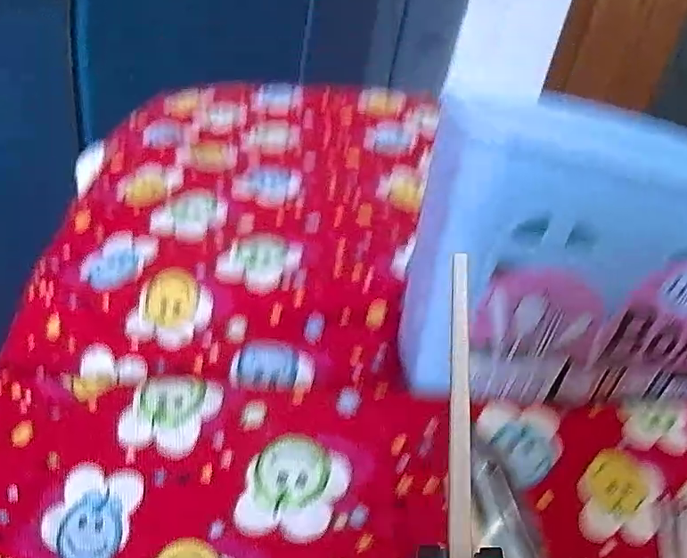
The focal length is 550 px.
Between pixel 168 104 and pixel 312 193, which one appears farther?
pixel 168 104

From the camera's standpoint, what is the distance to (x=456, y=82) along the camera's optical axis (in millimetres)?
1622

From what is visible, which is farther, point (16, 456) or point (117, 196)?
point (117, 196)

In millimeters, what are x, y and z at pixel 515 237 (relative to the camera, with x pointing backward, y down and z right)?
(-177, -15, 56)

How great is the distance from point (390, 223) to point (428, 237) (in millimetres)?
98

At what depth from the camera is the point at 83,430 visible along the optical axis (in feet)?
0.624

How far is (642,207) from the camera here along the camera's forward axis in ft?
0.545

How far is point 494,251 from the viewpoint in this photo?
0.594ft

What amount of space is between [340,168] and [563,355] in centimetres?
20.3

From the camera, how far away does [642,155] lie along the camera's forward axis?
0.217 m

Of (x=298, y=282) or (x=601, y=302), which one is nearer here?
(x=601, y=302)

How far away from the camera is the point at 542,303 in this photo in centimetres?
18.8

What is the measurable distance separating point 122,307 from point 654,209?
22.5 cm

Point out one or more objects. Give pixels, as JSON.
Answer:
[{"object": "white chopstick", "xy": [460, 381]}]

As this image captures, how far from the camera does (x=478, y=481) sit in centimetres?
18.1

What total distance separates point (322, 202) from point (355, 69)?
36.31 inches

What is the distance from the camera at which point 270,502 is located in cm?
17.3

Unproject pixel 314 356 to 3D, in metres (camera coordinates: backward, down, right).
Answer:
(-0.244, 0.034, -0.013)
